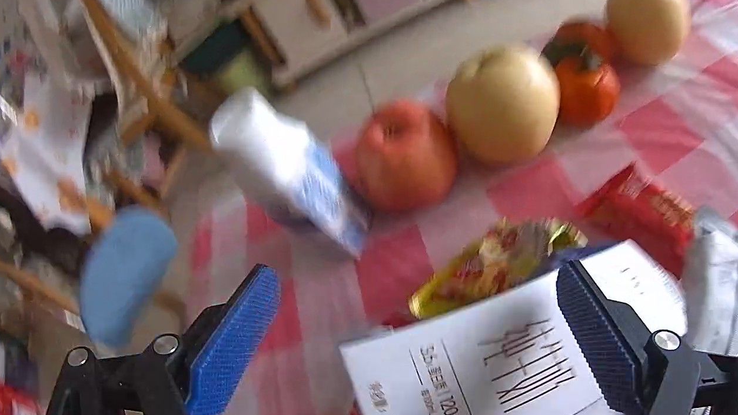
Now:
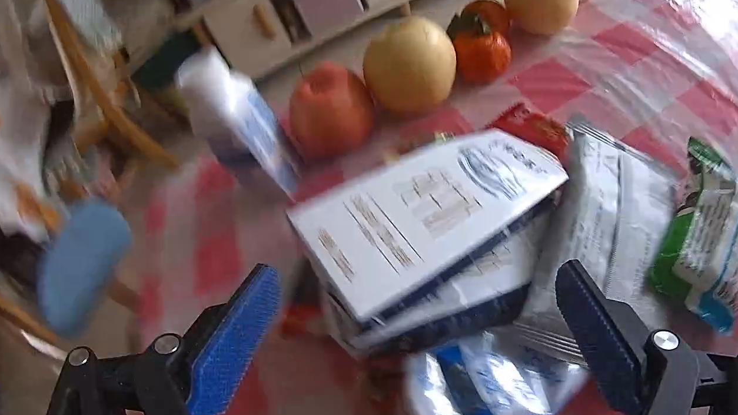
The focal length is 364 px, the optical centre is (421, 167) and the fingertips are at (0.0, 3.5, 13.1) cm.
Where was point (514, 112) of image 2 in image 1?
[625, 178]
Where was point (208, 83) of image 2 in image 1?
[254, 140]
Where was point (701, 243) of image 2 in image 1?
out of view
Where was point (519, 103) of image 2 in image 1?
[630, 164]
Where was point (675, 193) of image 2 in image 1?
out of view
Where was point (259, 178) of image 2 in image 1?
[320, 240]
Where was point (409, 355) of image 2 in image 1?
out of view
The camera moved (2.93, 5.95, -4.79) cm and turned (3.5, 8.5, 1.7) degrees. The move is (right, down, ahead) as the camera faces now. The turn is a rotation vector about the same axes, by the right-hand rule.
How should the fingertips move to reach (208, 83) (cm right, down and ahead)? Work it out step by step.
Same point in image 1: (254, 140)
Lens distortion: too large to triangulate
Estimated depth ~ 22.1 cm
Right of the camera ~ -15.1 cm
Down from the camera ~ -6.0 cm
Offset = (right, down, depth) - fingertips = (-15.1, -6.0, 22.1) - (0.0, 3.5, 13.1) = (-15.1, -9.5, 9.0) cm
Between the fingers? no
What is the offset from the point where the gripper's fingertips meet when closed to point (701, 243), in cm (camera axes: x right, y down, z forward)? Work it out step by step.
Same point in image 1: out of view, so can't triangulate
Estimated depth ~ 15.4 cm
Right of the camera ~ 15.5 cm
Down from the camera ~ 4.2 cm
Offset = (right, down, depth) - fingertips = (15.5, 4.2, 15.4) - (0.0, 3.5, 13.1) = (15.5, 0.7, 2.3) cm
Between the fingers? no
